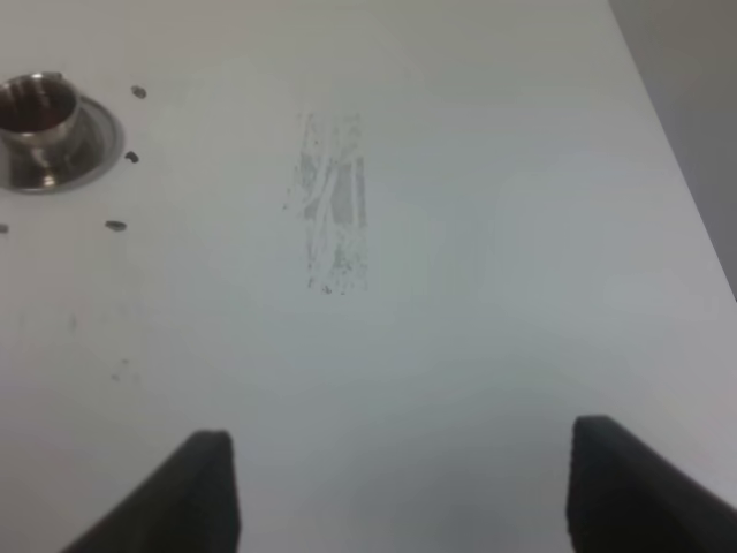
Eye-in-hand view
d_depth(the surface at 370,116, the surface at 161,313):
12.1 centimetres.
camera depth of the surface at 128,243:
43.7 centimetres.
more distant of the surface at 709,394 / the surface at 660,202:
The surface at 660,202.
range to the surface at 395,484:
36.3 centimetres.
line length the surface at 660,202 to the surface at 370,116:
21.9 centimetres.
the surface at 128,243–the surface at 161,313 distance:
5.8 centimetres.
